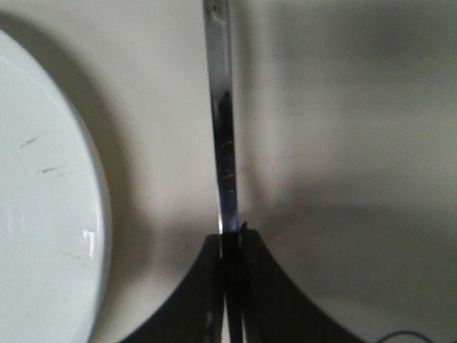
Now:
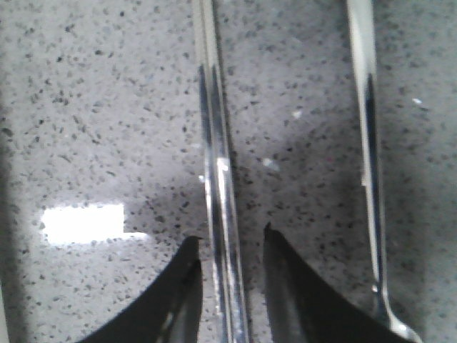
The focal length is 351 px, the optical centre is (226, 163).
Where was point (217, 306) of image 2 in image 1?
out of view
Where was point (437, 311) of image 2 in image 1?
out of view
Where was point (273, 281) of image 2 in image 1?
on the gripper
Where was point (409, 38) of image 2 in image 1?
out of view
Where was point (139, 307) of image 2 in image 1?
on the gripper
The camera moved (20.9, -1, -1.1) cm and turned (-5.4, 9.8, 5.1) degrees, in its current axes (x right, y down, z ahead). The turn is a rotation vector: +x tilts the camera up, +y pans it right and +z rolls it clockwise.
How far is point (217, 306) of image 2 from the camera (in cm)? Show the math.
Match in image 1: out of view, so can't triangulate
Estimated depth: about 14.6 cm
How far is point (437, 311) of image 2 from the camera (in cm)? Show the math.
Match in image 1: out of view, so can't triangulate
Estimated depth: about 14.3 cm
